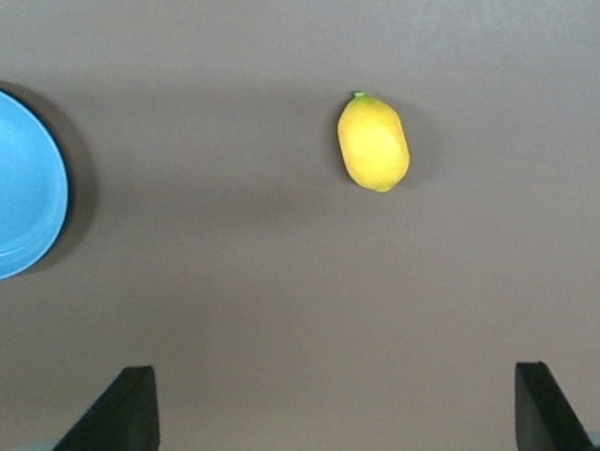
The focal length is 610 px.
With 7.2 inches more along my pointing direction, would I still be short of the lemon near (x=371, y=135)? yes
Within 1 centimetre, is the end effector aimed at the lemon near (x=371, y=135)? no
